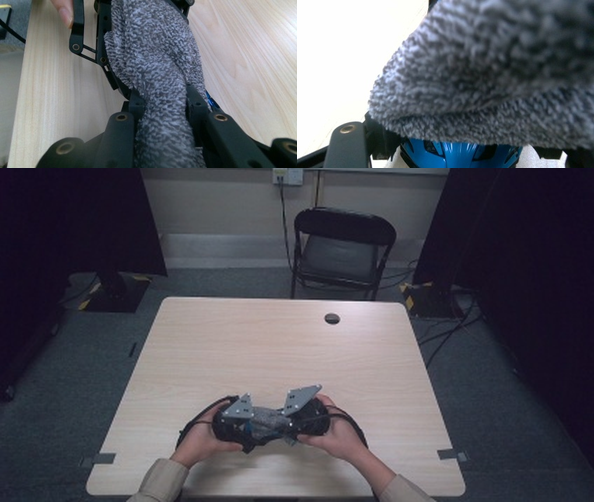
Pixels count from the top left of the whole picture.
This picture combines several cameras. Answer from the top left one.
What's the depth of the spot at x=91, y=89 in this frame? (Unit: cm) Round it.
17 centimeters.
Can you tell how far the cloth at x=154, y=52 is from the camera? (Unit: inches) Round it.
4 inches.
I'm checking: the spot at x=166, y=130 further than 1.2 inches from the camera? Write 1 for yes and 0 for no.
1
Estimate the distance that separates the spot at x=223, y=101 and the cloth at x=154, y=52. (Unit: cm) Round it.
11 centimeters.
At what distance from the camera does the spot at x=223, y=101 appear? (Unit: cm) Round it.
17 centimeters.
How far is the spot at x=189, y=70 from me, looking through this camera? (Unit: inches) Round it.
4 inches.
